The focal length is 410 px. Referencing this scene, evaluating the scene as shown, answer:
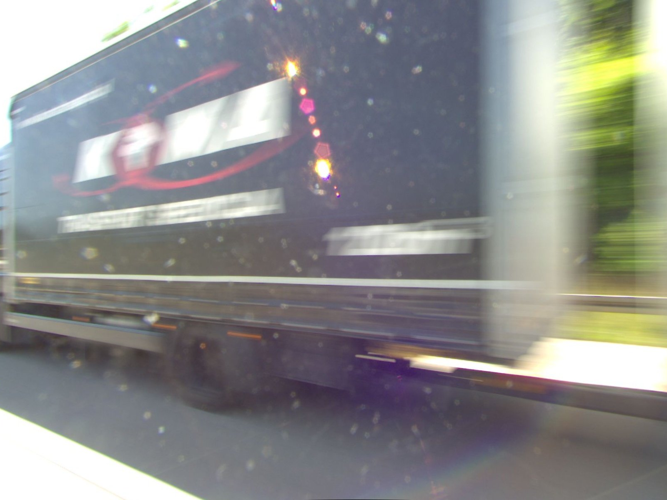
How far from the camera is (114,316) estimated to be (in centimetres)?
540

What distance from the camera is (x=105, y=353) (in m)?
6.79

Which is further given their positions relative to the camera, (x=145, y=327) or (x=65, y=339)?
(x=65, y=339)

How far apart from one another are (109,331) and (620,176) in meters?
12.4

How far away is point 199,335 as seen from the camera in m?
4.40

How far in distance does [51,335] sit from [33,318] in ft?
1.20

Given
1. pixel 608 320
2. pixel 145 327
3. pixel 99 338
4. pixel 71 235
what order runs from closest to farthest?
1. pixel 145 327
2. pixel 99 338
3. pixel 71 235
4. pixel 608 320

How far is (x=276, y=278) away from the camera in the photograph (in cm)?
346

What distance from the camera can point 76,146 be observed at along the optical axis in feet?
18.2

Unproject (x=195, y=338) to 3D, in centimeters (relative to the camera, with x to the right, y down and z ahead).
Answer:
(-145, 91, 440)

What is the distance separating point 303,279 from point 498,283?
154cm

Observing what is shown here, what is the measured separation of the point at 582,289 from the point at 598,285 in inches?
2.8

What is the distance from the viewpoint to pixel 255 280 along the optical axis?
361 centimetres

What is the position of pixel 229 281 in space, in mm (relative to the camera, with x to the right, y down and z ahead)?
(-949, 276, 3818)

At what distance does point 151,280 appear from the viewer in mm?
4535

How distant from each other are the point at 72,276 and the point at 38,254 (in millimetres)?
985

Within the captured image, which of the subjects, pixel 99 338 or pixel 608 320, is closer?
pixel 99 338

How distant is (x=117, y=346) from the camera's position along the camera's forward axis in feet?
18.1

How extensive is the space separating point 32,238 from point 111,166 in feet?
8.38

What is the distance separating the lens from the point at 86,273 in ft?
17.4

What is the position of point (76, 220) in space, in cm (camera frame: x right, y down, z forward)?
(-330, -36, 549)

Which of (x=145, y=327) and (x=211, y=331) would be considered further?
(x=145, y=327)

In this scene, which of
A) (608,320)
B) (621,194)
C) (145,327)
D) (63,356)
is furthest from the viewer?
(621,194)
